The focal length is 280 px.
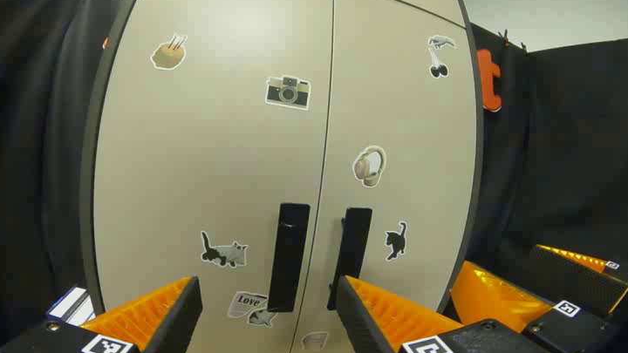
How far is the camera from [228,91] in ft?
0.894

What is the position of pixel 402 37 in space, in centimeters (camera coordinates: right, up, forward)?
(12.9, 21.0, 32.5)

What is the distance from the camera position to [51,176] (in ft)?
1.701

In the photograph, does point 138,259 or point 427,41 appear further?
point 427,41

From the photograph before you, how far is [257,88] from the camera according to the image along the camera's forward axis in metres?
0.281

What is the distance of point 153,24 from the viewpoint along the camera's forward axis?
237 millimetres

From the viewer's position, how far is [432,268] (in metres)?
0.365

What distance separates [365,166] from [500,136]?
30.05 inches

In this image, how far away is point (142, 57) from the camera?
0.238m

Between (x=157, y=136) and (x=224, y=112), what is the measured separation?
78 mm

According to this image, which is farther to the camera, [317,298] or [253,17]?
[317,298]

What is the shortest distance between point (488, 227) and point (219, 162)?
0.912 m

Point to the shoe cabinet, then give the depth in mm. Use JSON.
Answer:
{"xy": [236, 188], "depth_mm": 283}

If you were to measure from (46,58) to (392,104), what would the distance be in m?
0.869

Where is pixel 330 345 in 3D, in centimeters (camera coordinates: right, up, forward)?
(3.5, -28.2, 34.1)

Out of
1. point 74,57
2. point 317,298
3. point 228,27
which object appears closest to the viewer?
point 228,27

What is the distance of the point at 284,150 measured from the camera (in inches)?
11.59

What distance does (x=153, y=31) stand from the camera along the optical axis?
0.781 feet
